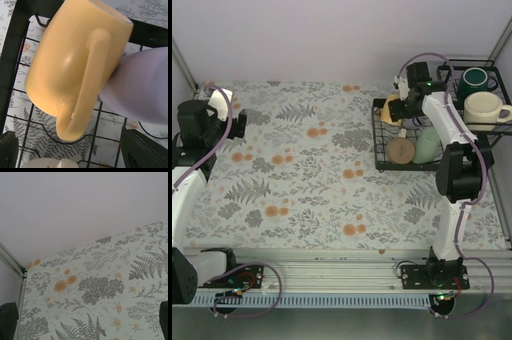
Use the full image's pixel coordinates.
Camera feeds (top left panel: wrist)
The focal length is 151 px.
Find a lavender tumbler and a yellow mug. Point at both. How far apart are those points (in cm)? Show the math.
Lavender tumbler: pixel (162, 84), depth: about 9.9 cm
Yellow mug: pixel (67, 63), depth: about 11.8 cm
Difference in the image plane: about 6.5 cm
Depth difference = 11.8 - 9.9 = 1.9 cm
Total distance = sqrt(difference in the image plane^2 + depth difference^2) = sqrt(6.5^2 + 1.9^2) = 6.8 cm
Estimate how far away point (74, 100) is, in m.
0.132
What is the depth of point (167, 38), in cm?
17.2
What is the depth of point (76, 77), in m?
0.121
